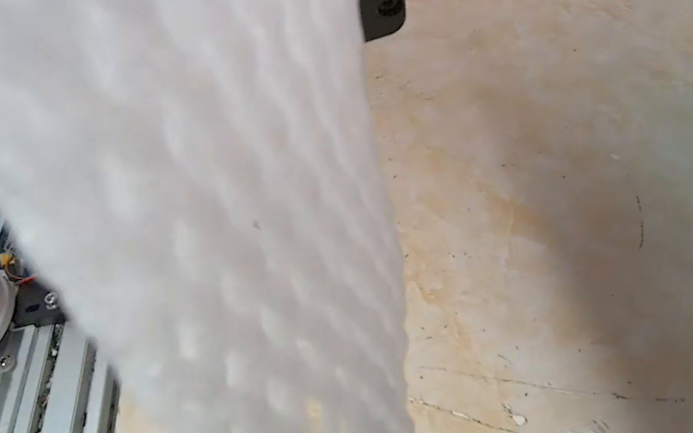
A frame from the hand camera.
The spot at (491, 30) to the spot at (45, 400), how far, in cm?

51.1 cm or so.

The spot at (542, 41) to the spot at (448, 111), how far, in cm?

13.3 cm or so.

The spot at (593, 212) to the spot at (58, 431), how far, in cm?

39.5 cm or so.

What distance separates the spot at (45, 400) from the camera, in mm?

Roughly 395 mm from the viewpoint.

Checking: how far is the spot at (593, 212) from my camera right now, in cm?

43.1 cm or so.

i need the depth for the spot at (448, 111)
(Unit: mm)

528 mm.

